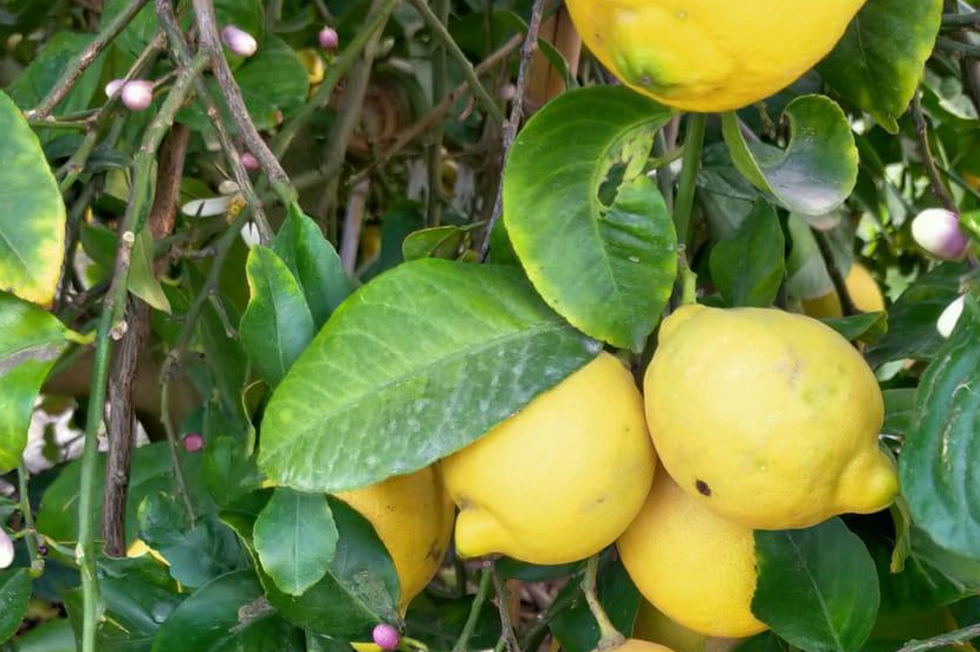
[INFO] the green leaf at <415, 372> camera depth: 0.495 m
[INFO] additional distance the surface at <213, 647> beyond the surface at <628, 25>: 0.126 m
[INFO] the surface at <348, 366> camera range: 0.491 m
[INFO] the green leaf at <415, 372> → the surface at <213, 647> length: 0.129 m
[INFO] 3D distance between the surface at <628, 25> and the surface at <773, 605>: 0.180 m
[INFO] lens-to-surface at <773, 605> distance: 0.538 m
